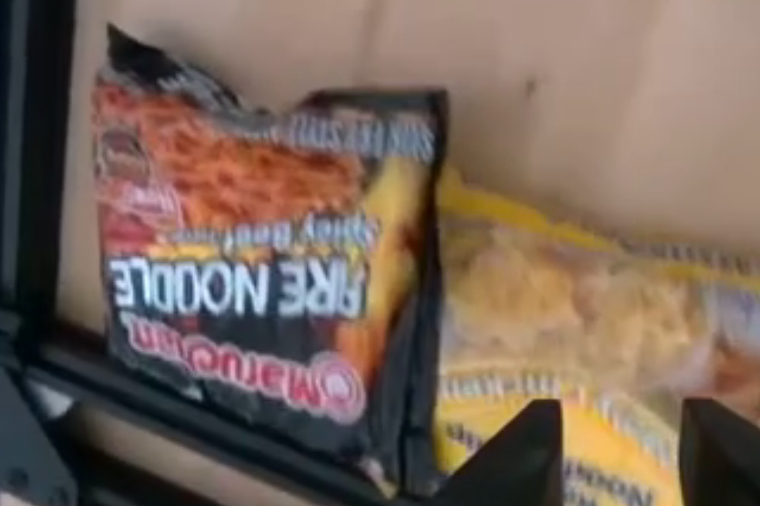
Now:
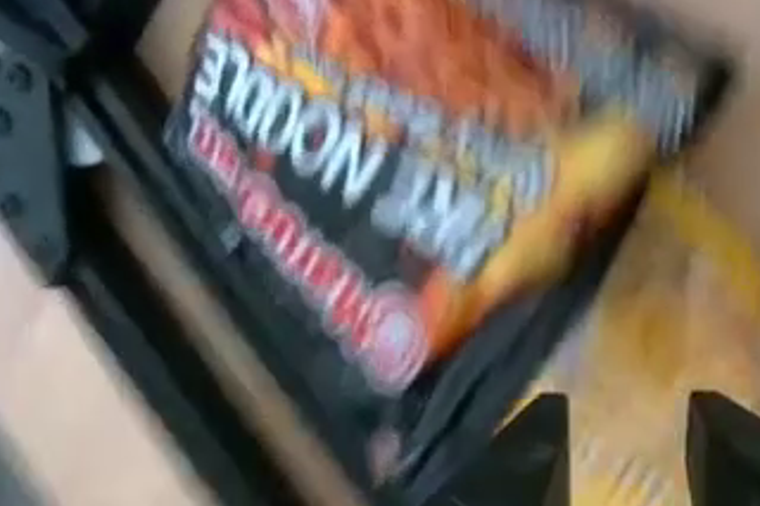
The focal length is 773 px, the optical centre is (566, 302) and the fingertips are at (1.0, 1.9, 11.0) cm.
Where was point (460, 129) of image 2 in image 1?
[306, 228]
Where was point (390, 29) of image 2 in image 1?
[230, 189]
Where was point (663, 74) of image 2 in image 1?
[404, 123]
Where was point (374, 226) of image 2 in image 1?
[285, 322]
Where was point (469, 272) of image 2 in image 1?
[359, 312]
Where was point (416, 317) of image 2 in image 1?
[344, 364]
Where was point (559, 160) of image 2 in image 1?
[374, 210]
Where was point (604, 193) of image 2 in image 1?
[411, 216]
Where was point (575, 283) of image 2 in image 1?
[428, 281]
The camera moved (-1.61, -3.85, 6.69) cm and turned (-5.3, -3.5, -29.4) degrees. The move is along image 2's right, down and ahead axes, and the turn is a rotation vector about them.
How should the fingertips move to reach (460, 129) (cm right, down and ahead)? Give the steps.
Same point in image 1: (306, 228)
Lens distortion: small
Without the rotation = (306, 228) rotated by (5.3, 3.5, 29.4) degrees = (438, 52)
Shift in y = 52 - 129 = -77 px
Pixels from centre = 52 - 302 = -250 px
Depth = (focal length * move down - pixels from centre * move ahead) / shift = (773 * (-3.85) - (-250) * 6.69) / (-77) = (-2976.05 - (-1672.5)) / (-77) = -1303.55 / (-77) = 16.9 cm
Right of the camera = (x - centre x) * depth / focal length = (460 - 566) * 16.9 / 773 = -2.3 cm
Down from the camera = (y - centre y) * depth / focal length = (129 - 302) * 16.9 / 773 = -3.8 cm
From the fingertips = (right, down, depth) - fingertips = (-2.3, -3.8, 16.9) - (1.0, 1.9, 11.0) = (-3.3, -5.7, 5.9) cm
Between the fingers? no
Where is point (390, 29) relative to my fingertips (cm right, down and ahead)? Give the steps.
Same point in image 1: (230, 189)
Lens distortion: small
Without the rotation = (230, 189) rotated by (5.3, 3.5, 29.4) degrees = (391, -20)
Shift in y = -20 - 29 = -49 px
Pixels from centre = -20 - 302 = -322 px
Depth = (focal length * move down - pixels from centre * move ahead) / shift = (773 * (-3.85) - (-322) * 6.69) / (-49) = (-2976.05 - (-2154.18)) / (-49) = -821.87 / (-49) = 16.8 cm
Right of the camera = (x - centre x) * depth / focal length = (390 - 566) * 16.8 / 773 = -3.8 cm
Down from the camera = (y - centre y) * depth / focal length = (29 - 302) * 16.8 / 773 = -5.9 cm
From the fingertips = (right, down, depth) - fingertips = (-3.8, -5.9, 16.8) - (1.0, 1.9, 11.0) = (-4.8, -7.8, 5.8) cm
Between the fingers? no
